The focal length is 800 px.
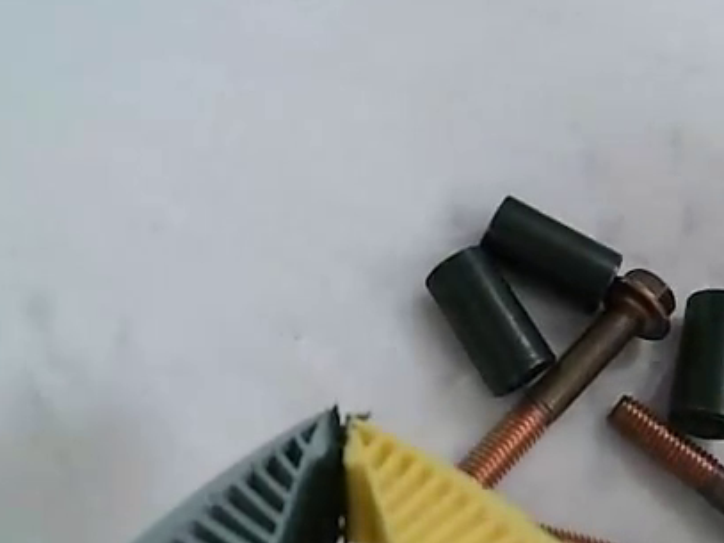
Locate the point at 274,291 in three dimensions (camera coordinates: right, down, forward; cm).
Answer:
(-2.2, 0.5, 20.4)

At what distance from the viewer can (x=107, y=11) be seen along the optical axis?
24.0cm

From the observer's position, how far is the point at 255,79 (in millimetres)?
229

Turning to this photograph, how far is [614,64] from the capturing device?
0.750 ft

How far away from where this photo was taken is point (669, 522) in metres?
0.181

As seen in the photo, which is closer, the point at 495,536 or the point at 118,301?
the point at 495,536

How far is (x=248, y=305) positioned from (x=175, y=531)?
0.107 meters

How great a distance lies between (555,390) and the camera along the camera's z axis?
0.187m

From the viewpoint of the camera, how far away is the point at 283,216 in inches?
8.35

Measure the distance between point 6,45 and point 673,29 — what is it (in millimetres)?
194

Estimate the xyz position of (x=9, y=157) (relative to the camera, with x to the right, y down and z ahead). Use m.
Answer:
(-0.095, -0.031, 0.222)

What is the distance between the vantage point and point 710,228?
209 millimetres

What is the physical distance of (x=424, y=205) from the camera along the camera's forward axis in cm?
21.3

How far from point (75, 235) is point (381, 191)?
3.16 inches

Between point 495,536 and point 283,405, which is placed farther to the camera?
point 283,405

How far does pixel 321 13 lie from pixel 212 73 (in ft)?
0.122

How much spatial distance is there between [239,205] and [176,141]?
1.06 inches

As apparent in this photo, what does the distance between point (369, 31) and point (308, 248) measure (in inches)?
2.80

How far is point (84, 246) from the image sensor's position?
211 millimetres

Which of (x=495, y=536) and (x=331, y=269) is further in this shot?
(x=331, y=269)

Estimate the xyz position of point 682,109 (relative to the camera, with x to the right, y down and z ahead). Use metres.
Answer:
(0.090, -0.046, 0.223)
